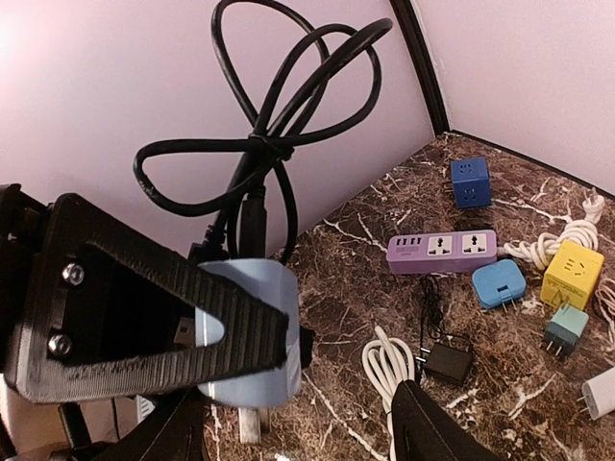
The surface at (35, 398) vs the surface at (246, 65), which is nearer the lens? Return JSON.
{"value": "surface at (35, 398)"}

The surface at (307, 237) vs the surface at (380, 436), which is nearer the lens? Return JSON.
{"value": "surface at (380, 436)"}

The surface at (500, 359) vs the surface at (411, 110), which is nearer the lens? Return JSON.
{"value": "surface at (500, 359)"}

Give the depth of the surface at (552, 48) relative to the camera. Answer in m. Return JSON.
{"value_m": 0.336}

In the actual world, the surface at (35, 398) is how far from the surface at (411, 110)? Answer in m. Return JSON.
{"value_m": 0.760}

